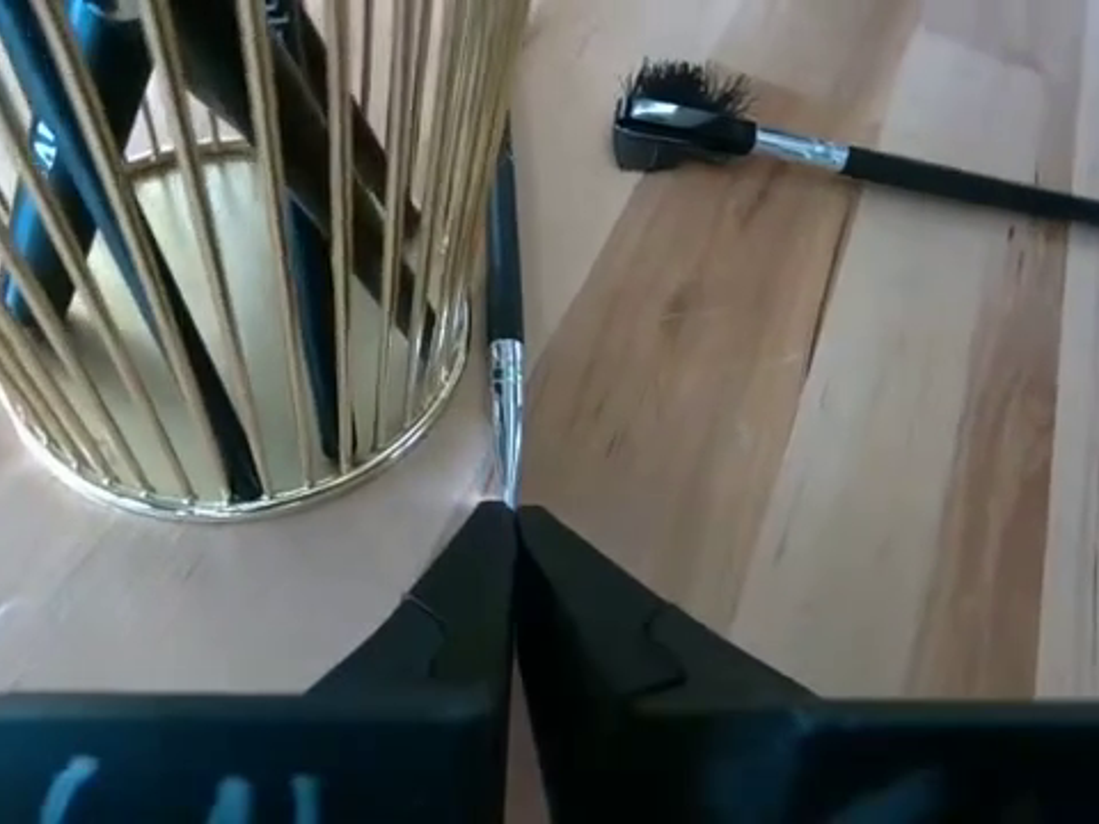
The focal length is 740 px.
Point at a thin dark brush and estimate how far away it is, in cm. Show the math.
Position in the image: (690, 83)
Edges: (635, 75), (752, 96)
Apparent size = sqrt((752 - 635)^2 + (96 - 75)^2) = 119 px
True size: about 2.6 cm
Depth = focal length * true size / apparent size = 740 * 2.6 / 119 = 16.2 cm
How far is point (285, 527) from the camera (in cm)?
10.5
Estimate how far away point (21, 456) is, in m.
0.106
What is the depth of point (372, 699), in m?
0.035
